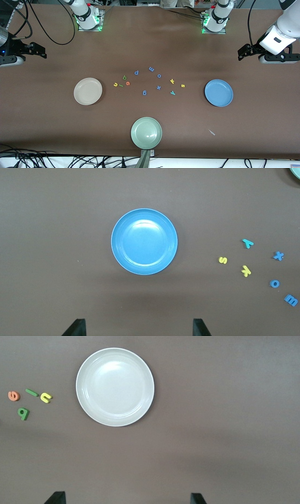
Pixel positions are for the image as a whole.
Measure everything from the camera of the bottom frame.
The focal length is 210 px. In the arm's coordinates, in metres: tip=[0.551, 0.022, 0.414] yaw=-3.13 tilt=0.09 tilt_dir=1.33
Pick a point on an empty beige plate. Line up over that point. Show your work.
Empty beige plate: at (114, 386)
Spot straight below the gripper: (141, 412)
Offset right in the picture: about -0.070 m
Offset up in the picture: about 0.068 m
Picture right, in the arm's axes = (cos(yaw), sin(yaw)) = (cos(-3.13), sin(-3.13)) = (-1.000, -0.012)
Picture up, in the arm's axes = (-sin(yaw), cos(yaw)) = (0.012, -1.000)
Move = offset right * picture right + offset up * picture up = -0.070 * (-1.000, -0.012) + 0.068 * (0.012, -1.000) = (0.071, -0.067) m
Target = tip + move = (0.551, 0.022) + (0.071, -0.067) = (0.622, -0.045) m
Distance to move = sqrt(0.071^2 + (-0.067)^2) = 0.098 m
Lined up already (within 0.02 m)? 0.098 >= 0.02, so no
